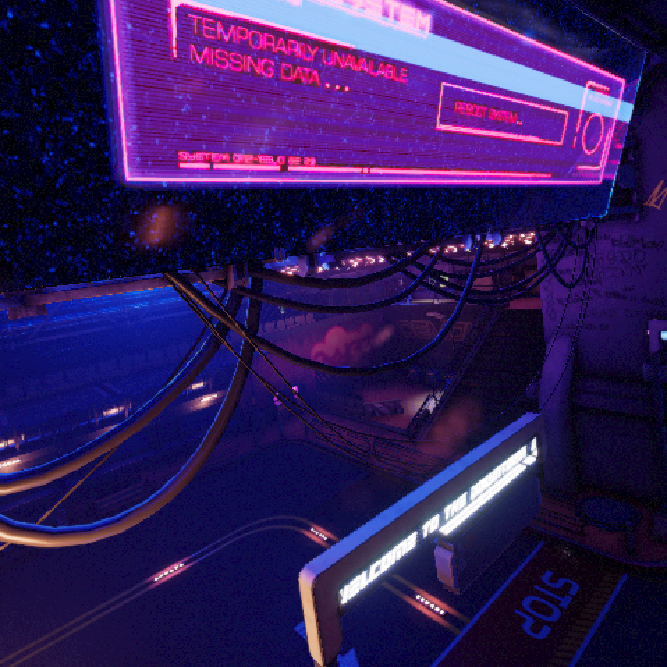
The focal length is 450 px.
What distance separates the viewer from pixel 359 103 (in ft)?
18.4

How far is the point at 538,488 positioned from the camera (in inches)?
318

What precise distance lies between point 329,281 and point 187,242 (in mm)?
2385

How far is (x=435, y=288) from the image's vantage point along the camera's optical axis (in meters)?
9.93

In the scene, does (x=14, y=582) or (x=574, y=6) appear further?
(x=14, y=582)

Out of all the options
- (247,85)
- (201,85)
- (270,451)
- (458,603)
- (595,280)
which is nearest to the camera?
(201,85)

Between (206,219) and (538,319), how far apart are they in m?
26.0

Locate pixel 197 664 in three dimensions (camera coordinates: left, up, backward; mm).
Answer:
(3790, -9234, -13693)

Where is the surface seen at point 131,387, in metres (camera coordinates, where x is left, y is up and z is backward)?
(9.82, -2.53, -22.70)

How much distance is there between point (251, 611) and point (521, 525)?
36.1 feet

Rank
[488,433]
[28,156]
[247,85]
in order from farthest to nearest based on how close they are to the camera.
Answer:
1. [488,433]
2. [247,85]
3. [28,156]

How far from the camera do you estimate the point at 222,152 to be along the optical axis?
4.73m

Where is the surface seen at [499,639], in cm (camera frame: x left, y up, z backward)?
(-452, -821, -1264)

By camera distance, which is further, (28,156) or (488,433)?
(488,433)

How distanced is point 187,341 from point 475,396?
17.6 metres

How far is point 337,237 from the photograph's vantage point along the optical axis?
6.19 meters

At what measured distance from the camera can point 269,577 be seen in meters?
16.7

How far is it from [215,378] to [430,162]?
82.6 feet

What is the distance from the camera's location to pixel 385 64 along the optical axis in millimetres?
5644

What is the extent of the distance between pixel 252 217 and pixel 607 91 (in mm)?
10006

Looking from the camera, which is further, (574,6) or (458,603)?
(458,603)

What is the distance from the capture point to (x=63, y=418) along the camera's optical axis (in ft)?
80.8

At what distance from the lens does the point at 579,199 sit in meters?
10.9
